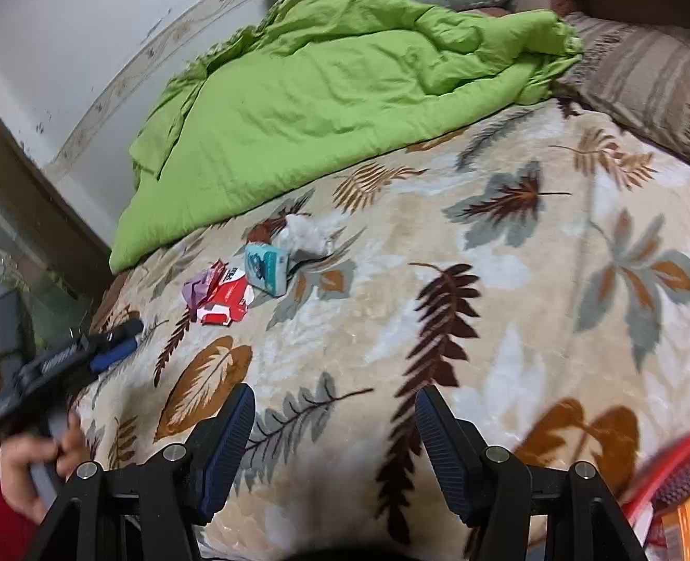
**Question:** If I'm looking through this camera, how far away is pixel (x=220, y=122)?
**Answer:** 0.63 meters

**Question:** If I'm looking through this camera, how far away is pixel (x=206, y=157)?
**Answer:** 0.63 meters

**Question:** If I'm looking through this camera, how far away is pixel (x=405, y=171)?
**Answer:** 0.43 meters

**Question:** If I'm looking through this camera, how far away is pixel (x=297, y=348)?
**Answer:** 0.30 meters

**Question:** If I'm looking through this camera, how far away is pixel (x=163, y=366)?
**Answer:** 0.39 meters

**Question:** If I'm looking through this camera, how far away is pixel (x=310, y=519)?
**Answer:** 0.18 meters

